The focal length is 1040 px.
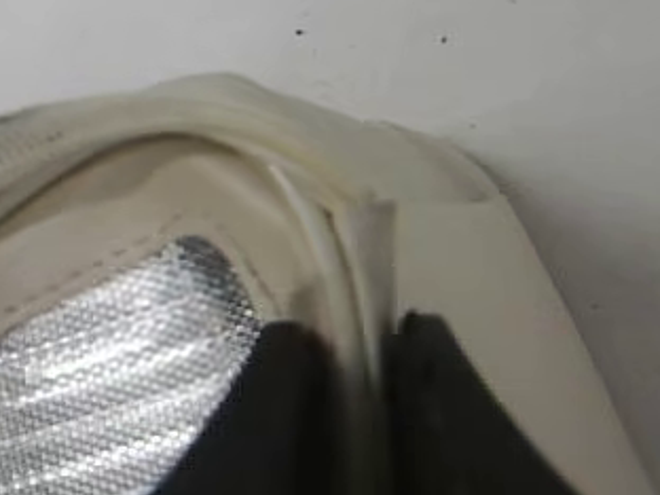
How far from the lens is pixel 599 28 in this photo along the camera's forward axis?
0.18 meters

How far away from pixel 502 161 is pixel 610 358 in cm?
3.9

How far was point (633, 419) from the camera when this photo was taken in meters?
0.18

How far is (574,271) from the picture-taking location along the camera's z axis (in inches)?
7.13

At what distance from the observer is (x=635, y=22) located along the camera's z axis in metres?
0.18

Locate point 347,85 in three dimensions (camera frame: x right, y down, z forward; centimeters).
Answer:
(0.3, -3.1, 19.5)

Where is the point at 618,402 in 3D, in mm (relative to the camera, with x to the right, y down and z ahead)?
(50, 27, 179)

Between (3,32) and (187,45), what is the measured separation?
0.05 meters

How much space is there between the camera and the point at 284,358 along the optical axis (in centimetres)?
10.7

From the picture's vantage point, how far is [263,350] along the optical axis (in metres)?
0.11

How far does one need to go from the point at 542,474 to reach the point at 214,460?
28 mm

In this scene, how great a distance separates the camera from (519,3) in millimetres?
184

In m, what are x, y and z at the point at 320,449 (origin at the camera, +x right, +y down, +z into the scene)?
(-0.001, 0.021, 0.110)

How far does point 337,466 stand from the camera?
107 millimetres

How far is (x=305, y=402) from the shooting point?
0.331 ft
